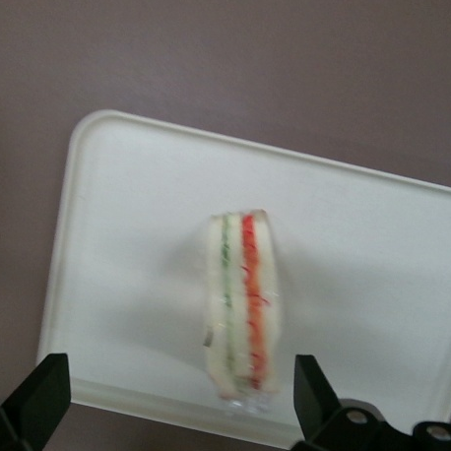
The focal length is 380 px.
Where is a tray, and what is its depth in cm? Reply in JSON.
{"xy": [133, 253], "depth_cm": 34.1}
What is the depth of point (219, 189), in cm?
32.9
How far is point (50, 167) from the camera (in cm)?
33.2
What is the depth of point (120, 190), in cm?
33.2
